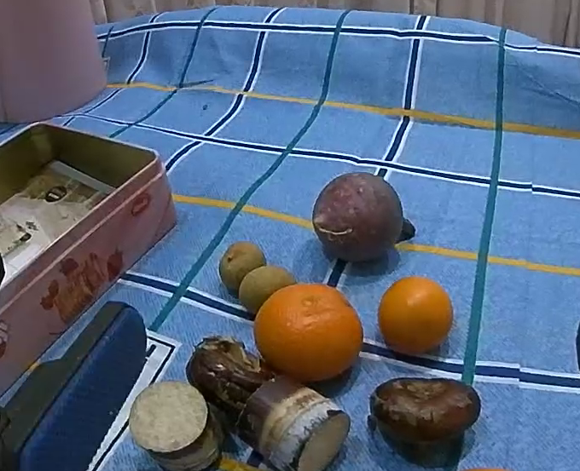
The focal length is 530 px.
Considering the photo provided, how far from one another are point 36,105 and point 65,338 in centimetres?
32.3

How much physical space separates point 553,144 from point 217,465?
32.8cm

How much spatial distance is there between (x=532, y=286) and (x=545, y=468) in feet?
0.358

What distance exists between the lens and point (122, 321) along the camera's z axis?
0.104 meters

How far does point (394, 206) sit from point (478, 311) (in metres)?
0.071

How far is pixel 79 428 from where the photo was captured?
3.34 inches

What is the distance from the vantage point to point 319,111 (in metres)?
0.442

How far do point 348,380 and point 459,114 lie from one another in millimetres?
263

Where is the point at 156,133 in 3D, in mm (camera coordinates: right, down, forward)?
(-116, -85, 435)

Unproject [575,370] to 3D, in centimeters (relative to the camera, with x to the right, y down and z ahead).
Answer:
(13.0, 6.8, 21.3)

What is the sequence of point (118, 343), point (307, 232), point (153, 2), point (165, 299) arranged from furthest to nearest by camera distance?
1. point (153, 2)
2. point (307, 232)
3. point (165, 299)
4. point (118, 343)

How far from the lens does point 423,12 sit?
1.525 meters

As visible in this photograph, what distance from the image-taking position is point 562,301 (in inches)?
9.75

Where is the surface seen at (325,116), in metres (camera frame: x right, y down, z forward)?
(0.029, -0.101, 0.436)

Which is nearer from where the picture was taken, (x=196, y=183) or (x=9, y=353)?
(x=9, y=353)

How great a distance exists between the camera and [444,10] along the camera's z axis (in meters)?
1.567

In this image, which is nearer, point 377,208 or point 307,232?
point 377,208

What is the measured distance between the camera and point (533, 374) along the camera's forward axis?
21.7 cm

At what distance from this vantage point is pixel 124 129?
449mm

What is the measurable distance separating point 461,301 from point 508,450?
0.294ft

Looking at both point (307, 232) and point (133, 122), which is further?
point (133, 122)

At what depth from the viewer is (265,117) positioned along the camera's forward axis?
446 mm

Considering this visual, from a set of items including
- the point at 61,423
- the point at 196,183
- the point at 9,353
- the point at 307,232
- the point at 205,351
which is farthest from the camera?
the point at 196,183
